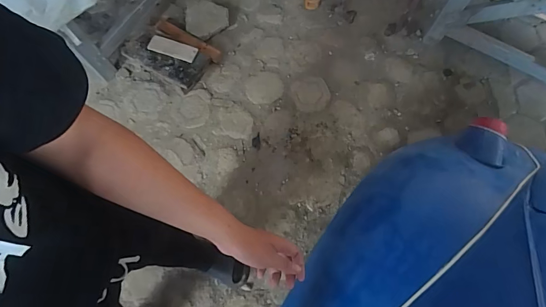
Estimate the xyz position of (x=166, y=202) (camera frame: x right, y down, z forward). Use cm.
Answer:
(-14.8, 6.8, 49.1)

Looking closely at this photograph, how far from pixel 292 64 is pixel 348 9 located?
40.1cm

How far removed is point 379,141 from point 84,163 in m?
1.245

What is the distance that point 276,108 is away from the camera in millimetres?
1518

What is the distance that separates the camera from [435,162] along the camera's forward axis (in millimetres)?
782

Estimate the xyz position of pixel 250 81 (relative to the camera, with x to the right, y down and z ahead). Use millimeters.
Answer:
(-101, -330, 1542)

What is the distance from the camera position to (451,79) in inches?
58.68

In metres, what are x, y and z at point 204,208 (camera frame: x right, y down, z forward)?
(-0.098, 0.079, 0.510)

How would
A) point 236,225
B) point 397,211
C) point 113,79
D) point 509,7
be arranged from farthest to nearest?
point 113,79 → point 509,7 → point 397,211 → point 236,225

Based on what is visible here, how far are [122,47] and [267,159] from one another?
2.722 ft

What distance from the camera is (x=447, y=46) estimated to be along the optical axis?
148.0cm

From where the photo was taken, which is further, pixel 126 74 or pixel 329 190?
pixel 126 74

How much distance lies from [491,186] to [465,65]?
0.948 metres

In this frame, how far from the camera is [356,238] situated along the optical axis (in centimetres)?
68.0

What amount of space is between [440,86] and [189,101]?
3.774 feet

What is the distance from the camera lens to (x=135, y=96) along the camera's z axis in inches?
61.28

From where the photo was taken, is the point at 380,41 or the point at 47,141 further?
the point at 380,41

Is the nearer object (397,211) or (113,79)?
(397,211)

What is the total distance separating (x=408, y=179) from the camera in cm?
74.4

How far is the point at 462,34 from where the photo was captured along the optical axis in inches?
55.25

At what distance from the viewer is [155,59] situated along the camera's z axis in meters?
1.467

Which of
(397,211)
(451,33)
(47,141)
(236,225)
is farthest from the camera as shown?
(451,33)

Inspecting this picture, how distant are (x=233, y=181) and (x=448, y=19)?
1118 millimetres
